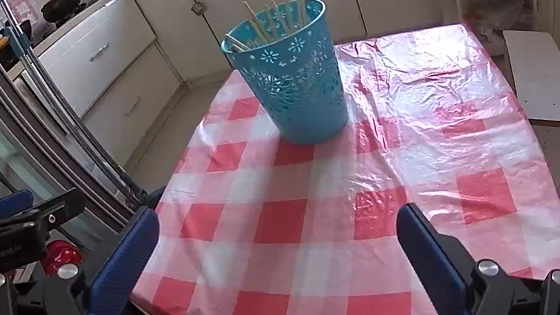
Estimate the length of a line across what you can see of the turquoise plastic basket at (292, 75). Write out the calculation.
Real size ≈ 18.7 cm
Opposite edges: (269, 11), (299, 144)
Size in pixels = √((299 − 269)² + (144 − 11)²) = 136 px
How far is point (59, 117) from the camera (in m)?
0.572
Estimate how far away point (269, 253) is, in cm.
28.5
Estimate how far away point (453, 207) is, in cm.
23.7
